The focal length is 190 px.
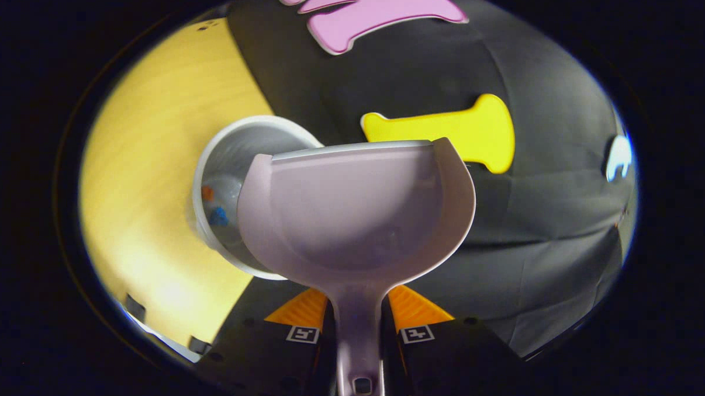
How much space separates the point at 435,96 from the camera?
24.9 cm

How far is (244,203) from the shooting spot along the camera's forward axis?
0.448 ft

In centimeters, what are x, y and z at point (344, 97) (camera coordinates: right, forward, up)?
(-1.8, 32.9, 23.2)

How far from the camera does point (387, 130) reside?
0.341 m

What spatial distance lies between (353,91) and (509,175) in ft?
1.200

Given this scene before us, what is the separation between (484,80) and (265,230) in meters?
0.376

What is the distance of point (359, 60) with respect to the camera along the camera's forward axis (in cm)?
25.4

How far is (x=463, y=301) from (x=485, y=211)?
31.2 cm

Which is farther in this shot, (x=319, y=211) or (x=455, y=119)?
(x=455, y=119)

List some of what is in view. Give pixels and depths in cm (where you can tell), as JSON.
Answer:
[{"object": "blue scrap", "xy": [218, 215]}, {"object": "orange scrap", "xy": [208, 193]}, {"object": "white garbage bin", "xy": [229, 159]}, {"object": "lilac dustpan", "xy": [358, 212], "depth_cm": 16.0}]

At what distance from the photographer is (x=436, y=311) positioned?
0.080 meters

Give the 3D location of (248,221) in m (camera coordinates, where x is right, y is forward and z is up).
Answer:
(-0.084, 0.133, -0.021)

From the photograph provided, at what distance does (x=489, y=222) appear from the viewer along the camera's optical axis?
0.377m

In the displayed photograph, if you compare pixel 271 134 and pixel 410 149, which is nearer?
pixel 410 149

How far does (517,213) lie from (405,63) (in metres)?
0.438

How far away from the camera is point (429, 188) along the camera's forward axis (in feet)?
0.520

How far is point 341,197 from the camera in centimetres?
16.3

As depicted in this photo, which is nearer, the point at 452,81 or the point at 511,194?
the point at 452,81
